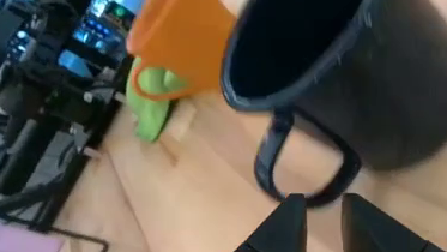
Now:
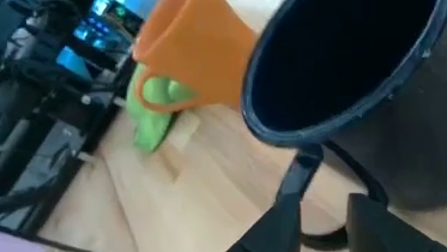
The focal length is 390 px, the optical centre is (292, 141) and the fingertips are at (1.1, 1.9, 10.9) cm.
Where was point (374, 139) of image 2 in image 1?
[339, 103]
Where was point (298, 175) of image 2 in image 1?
[273, 141]
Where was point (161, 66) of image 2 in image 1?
[154, 56]
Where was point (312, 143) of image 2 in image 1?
[279, 108]
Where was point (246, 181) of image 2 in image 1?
[239, 161]
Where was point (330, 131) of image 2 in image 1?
[294, 95]
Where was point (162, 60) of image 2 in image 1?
[154, 51]
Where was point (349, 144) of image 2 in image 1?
[316, 109]
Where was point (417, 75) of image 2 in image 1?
[363, 38]
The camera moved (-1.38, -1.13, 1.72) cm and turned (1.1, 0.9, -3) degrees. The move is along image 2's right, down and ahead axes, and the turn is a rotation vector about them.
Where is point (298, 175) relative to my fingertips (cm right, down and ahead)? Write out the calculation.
Same point in image 1: (273, 141)
Lens distortion: small
With the camera's turn undone = (273, 141) rotated by (-1.1, -0.9, 3) degrees = (267, 147)
Parallax in x = 267 - 298 = -31 px
Pixels from centre = 267 - 292 = -25 px
Depth = (focal length * move right - pixels from centre * move ahead) / parallax = (390 * (-1.38) - (-25) * 1.72) / (-31) = (-538.2 - (-43)) / (-31) = -495.2 / (-31) = 16.0 cm
Right of the camera = (x - centre x) * depth / focal length = (298 - 292) * 16.0 / 390 = 0.2 cm
Down from the camera = (y - centre y) * depth / focal length = (175 - 141) * 16.0 / 390 = 1.4 cm
From the fingertips = (right, down, depth) - fingertips = (0.2, 1.4, 16.0) - (1.1, 1.9, 10.9) = (-0.9, -0.5, 5.1) cm
Would closing now pinch that exact spot? no
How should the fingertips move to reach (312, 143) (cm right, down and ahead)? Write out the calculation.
Same point in image 1: (279, 108)
Lens distortion: small
With the camera's turn undone = (279, 108) rotated by (-1.1, -0.9, 3) degrees = (274, 115)
Parallax in x = 274 - 312 = -38 px
Pixels from centre = 274 - 292 = -18 px
Depth = (focal length * move right - pixels from centre * move ahead) / parallax = (390 * (-1.38) - (-18) * 1.72) / (-38) = (-538.2 - (-30.96)) / (-38) = -507.24 / (-38) = 13.3 cm
Right of the camera = (x - centre x) * depth / focal length = (312 - 292) * 13.3 / 390 = 0.7 cm
Down from the camera = (y - centre y) * depth / focal length = (143 - 141) * 13.3 / 390 = 0.1 cm
From the fingertips = (right, down, depth) - fingertips = (0.7, 0.1, 13.3) - (1.1, 1.9, 10.9) = (-0.4, -1.8, 2.4) cm
Would closing now pinch that exact spot? no
